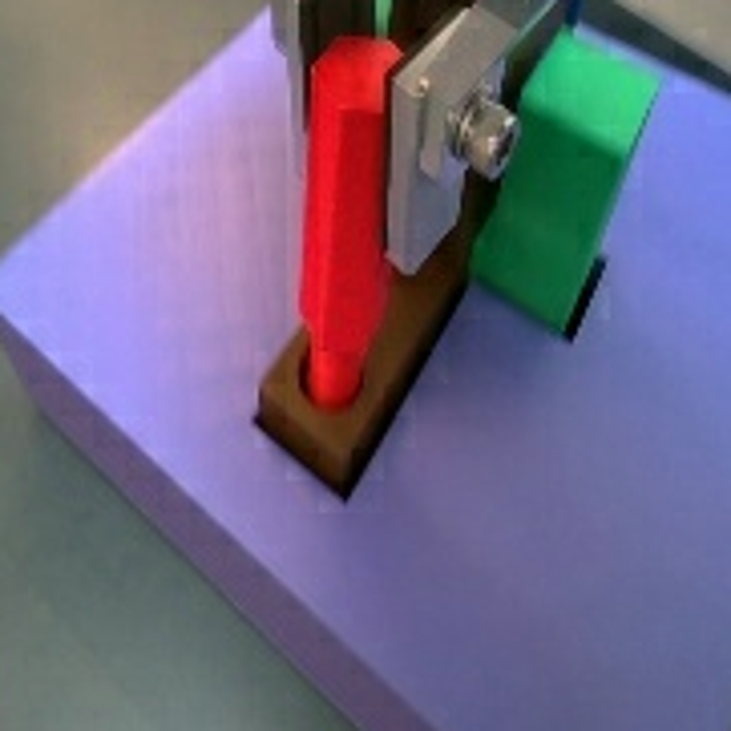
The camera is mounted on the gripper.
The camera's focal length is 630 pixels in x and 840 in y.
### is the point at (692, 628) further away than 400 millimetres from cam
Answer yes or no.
No

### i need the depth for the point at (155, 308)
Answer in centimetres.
It's about 19.8 centimetres away.

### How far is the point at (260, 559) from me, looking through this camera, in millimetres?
165 millimetres, roughly.

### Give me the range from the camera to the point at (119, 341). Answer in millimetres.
The depth is 192 millimetres.

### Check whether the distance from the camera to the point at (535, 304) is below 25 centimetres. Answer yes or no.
Yes

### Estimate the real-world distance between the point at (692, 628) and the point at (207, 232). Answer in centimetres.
Just about 16.8 centimetres.

